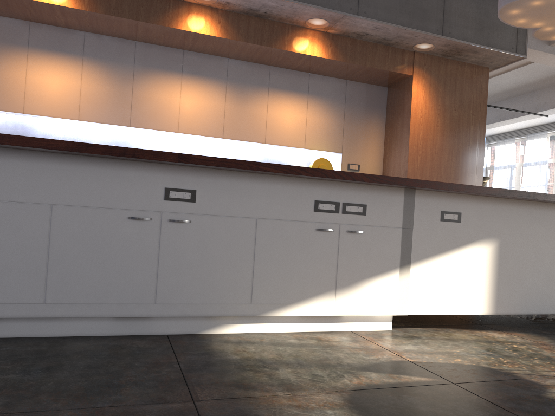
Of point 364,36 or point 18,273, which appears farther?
point 364,36

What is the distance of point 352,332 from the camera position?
9.60ft

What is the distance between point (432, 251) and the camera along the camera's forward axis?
3.11m

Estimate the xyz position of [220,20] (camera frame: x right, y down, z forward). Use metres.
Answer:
(-0.77, -1.95, 4.73)

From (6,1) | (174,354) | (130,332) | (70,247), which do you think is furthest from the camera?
(6,1)

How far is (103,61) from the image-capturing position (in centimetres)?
487

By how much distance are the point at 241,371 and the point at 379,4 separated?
4.06 m

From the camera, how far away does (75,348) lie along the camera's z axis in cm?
222

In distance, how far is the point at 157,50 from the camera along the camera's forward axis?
5053 mm

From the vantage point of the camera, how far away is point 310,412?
1.63m

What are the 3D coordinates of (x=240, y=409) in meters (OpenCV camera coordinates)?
(-0.19, 0.65, 1.62)

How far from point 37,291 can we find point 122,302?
15.5 inches

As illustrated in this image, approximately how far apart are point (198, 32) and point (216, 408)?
397 centimetres

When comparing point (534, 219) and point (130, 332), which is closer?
point (130, 332)

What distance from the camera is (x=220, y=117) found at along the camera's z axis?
529 centimetres

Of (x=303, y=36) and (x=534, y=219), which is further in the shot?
(x=303, y=36)

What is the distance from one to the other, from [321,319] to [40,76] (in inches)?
148

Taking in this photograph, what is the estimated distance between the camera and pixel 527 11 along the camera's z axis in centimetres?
425

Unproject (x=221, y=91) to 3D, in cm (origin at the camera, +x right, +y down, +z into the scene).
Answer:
(-85, -140, 529)

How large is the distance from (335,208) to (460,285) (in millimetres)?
1050

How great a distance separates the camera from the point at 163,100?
5.08 metres

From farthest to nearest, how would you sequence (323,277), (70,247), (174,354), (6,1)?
1. (6,1)
2. (323,277)
3. (70,247)
4. (174,354)

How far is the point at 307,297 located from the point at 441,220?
3.43ft
